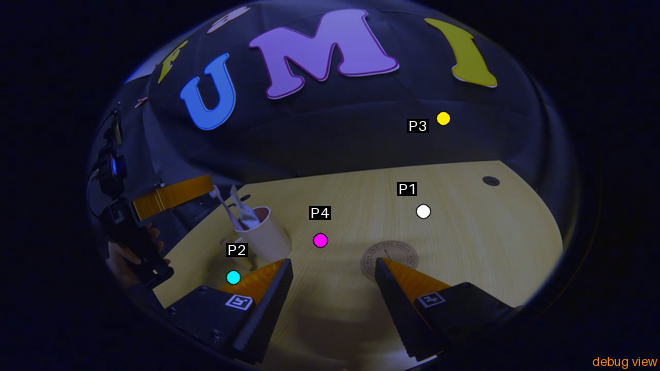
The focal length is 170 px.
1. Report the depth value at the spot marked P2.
Around 241 mm.
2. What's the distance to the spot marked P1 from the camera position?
Around 285 mm.
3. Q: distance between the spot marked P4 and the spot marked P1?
Around 207 mm.
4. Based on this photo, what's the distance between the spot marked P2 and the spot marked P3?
Around 636 mm.
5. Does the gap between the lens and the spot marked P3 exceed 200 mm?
Yes.
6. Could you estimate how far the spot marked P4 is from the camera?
Around 295 mm.
